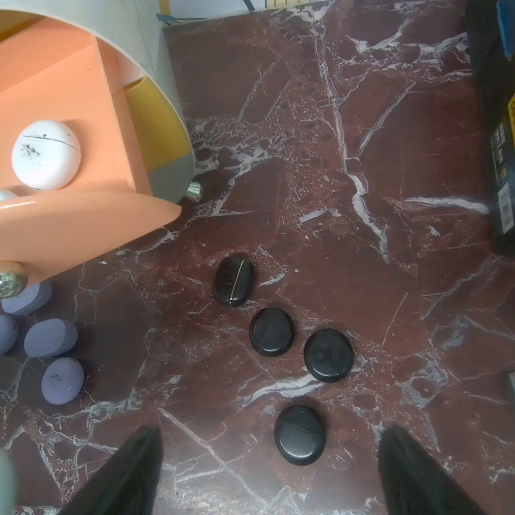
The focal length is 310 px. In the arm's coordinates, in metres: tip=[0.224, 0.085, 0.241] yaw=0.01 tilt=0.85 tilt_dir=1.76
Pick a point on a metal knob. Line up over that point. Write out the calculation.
Metal knob: at (5, 278)
Spot straight below the gripper: (313, 410)
Error right in the image ≈ -0.170 m
Error up in the image ≈ 0.074 m
Image right, in the arm's axes = (cos(yaw), sin(yaw)) = (cos(0.01), sin(0.01)) = (1.000, 0.010)
Image up, in the arm's axes = (-sin(yaw), cos(yaw)) = (-0.010, 1.000)
Move = error right × image right + error up × image up = -0.170 × (1.000, 0.010) + 0.074 × (-0.010, 1.000) = (-0.171, 0.072) m
New position = tip + move = (0.224, 0.085) + (-0.171, 0.072) = (0.053, 0.157) m
Length of the move = √((-0.171)² + 0.072²) = 0.186 m
Lined up before moving (within 0.02 m)? 0.186 ≥ 0.02, so no
